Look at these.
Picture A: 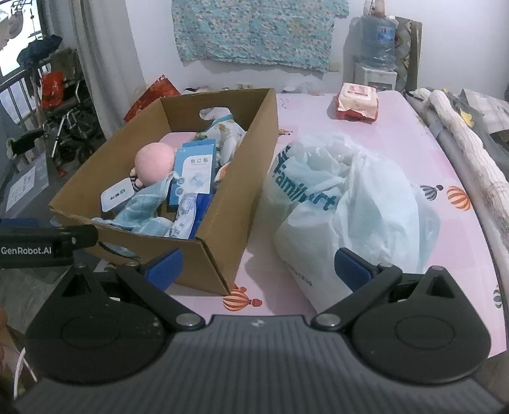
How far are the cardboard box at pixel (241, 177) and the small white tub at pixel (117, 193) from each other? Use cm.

22.2 cm.

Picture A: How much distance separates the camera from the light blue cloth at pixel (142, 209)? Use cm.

30.7 cm.

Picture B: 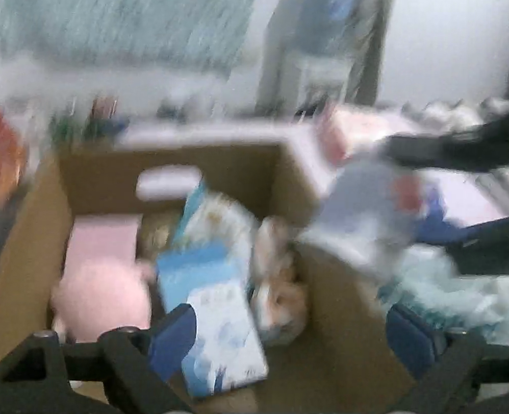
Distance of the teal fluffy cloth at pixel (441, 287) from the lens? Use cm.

29.0 cm.

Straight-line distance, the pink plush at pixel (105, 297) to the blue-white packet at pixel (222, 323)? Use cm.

10.2 cm.

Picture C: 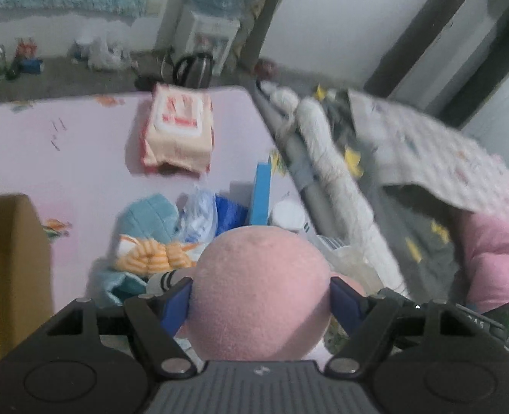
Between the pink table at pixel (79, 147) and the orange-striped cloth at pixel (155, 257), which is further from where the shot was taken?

The pink table.

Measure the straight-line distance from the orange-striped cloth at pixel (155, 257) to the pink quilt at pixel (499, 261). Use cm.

64.3 cm.

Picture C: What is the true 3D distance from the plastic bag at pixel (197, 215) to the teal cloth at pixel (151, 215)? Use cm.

5.8 cm.

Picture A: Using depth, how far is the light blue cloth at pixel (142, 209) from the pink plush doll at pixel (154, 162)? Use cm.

10.9 cm.

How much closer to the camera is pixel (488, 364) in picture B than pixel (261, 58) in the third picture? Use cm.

174.6 cm.

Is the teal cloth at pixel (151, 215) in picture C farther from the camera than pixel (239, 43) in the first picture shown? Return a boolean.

False

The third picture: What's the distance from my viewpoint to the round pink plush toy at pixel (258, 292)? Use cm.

11.3 cm.

